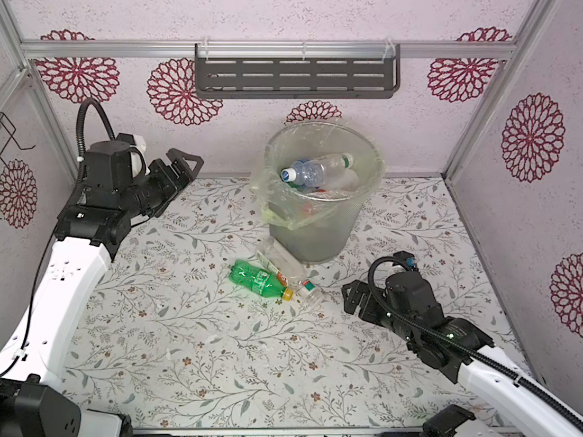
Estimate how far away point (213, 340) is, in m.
0.901
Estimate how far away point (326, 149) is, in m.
1.002
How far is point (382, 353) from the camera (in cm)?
88.5
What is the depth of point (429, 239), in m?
1.083
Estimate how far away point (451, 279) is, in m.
1.008
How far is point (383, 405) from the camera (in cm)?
81.6
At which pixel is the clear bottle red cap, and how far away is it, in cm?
(343, 181), 93.7 cm
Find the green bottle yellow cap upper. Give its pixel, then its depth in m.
(265, 283), 0.931 m
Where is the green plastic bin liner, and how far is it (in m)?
(283, 203), 0.858 m
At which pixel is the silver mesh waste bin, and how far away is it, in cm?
(321, 226), 95.6 cm
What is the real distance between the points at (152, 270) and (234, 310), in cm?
24.3
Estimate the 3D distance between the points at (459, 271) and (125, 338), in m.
0.850
